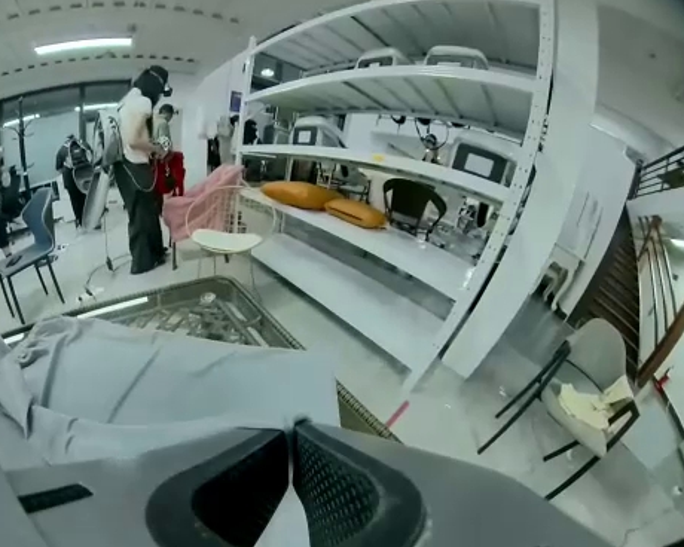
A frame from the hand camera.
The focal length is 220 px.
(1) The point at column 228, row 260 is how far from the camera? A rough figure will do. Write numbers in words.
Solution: one hundred ninety-seven centimetres
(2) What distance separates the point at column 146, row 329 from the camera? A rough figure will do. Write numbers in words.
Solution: twenty-eight centimetres
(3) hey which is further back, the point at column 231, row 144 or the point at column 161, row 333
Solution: the point at column 231, row 144
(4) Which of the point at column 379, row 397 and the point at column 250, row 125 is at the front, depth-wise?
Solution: the point at column 379, row 397
